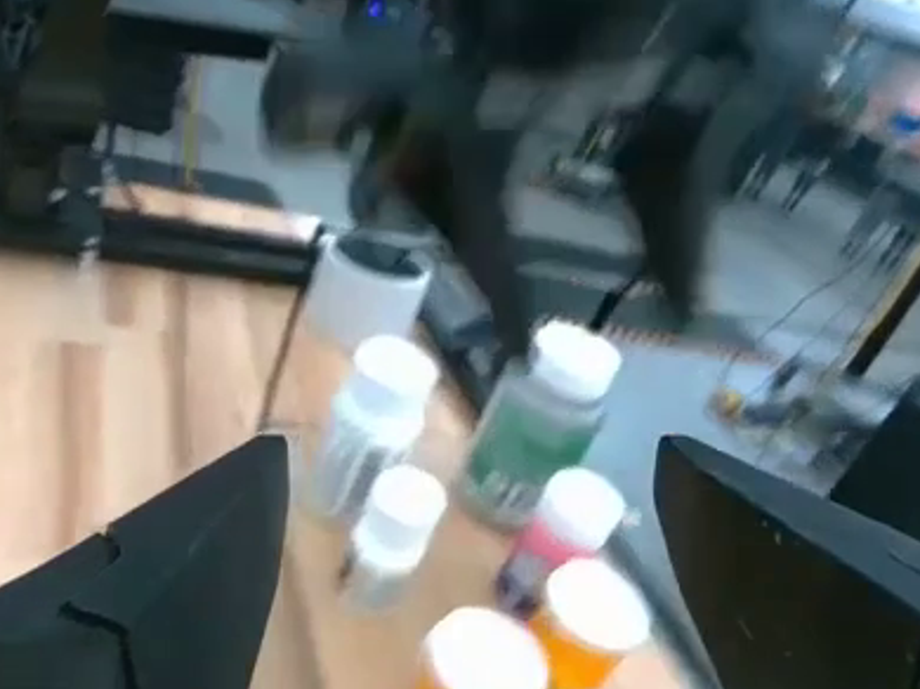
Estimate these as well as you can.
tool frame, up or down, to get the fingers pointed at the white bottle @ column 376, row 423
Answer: Down.
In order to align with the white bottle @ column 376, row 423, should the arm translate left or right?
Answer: Left.
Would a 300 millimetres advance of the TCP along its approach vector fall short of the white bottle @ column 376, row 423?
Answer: No.
